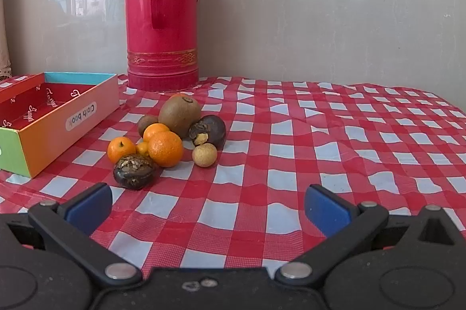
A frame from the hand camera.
Q: After the small pale fruit at (204, 155) and the dark fruit at (133, 172) trade places, the dark fruit at (133, 172) ends up on which side of where it started in the image, left or right?
[A] right [B] left
A: A
Q: Which way must the camera pan, right or left, for the red checked cloth at (404, 150) to leave the frame without ever passing the middle?
[A] right [B] left
A: B
Q: Is the dark fruit at (133, 172) the wrong answer to 'which is more to the left in this image, the dark fruit at (133, 172) or the small pale fruit at (204, 155)?'
[A] no [B] yes
A: A
